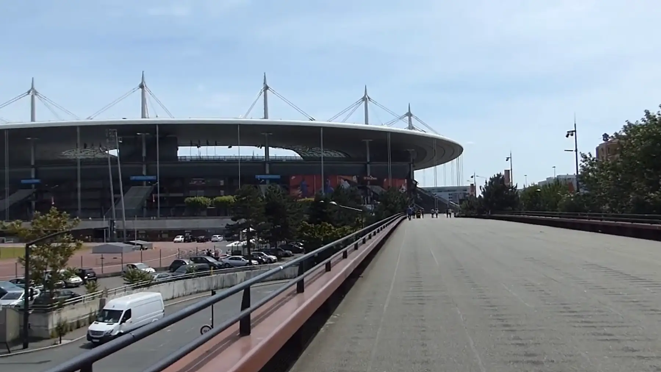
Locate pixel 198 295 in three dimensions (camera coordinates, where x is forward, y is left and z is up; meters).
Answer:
(37.38, 7.83, -6.53)

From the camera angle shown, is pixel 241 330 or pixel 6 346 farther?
pixel 6 346

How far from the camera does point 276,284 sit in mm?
11469

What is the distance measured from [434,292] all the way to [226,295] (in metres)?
7.88

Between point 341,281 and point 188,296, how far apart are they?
2631 centimetres

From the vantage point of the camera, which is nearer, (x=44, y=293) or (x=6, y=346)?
(x=6, y=346)

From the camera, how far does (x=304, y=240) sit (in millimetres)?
66750

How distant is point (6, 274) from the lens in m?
50.3

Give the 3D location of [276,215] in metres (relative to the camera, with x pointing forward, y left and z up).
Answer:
(72.44, 6.24, -3.37)

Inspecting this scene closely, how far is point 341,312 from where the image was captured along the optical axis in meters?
10.2

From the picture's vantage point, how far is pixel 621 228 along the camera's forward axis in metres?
33.3

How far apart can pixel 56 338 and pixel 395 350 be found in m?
21.8

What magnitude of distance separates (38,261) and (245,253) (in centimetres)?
3368

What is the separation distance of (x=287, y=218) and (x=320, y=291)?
63.0 meters

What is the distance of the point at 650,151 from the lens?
1673 inches

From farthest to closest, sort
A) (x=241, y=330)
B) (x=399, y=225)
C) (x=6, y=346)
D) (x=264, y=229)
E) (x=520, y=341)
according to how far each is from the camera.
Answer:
(x=264, y=229), (x=399, y=225), (x=6, y=346), (x=520, y=341), (x=241, y=330)

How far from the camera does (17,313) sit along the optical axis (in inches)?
949

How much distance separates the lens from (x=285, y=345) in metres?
7.24

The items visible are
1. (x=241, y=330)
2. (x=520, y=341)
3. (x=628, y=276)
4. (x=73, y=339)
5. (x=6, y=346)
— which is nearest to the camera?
(x=241, y=330)

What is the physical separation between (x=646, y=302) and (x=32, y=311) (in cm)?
2468

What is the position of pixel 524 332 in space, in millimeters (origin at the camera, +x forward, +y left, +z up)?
(8023, -2476, -1877)

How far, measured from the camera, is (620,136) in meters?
52.8

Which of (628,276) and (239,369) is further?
(628,276)
